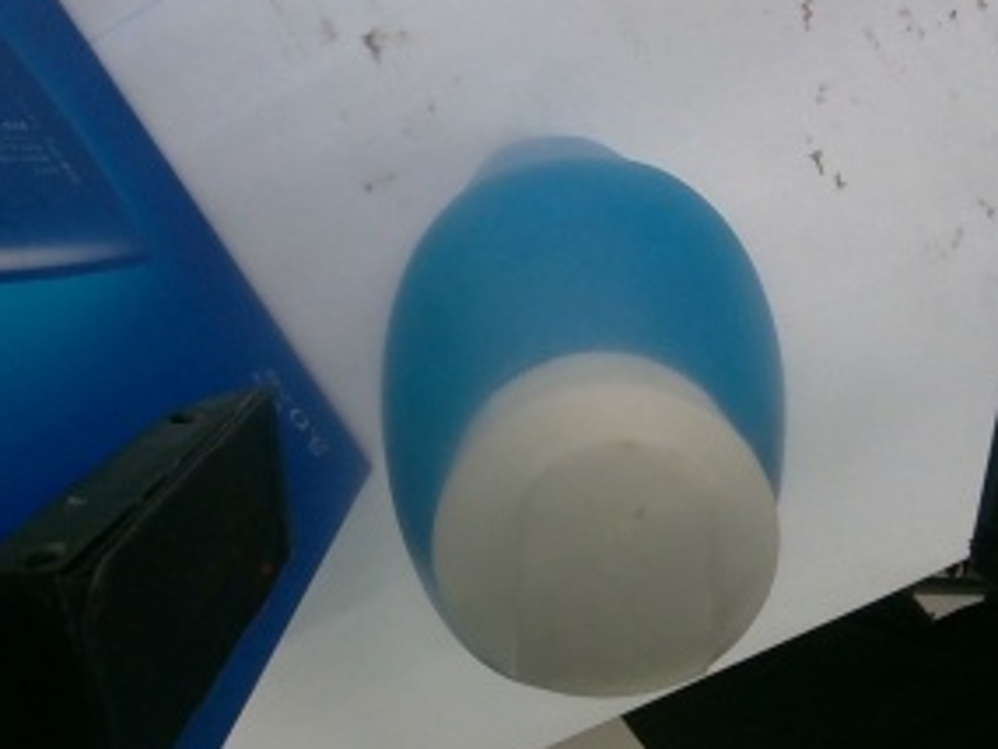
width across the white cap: 1.2 in
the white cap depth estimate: 2.3 in
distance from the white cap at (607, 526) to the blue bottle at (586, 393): 0.5 in
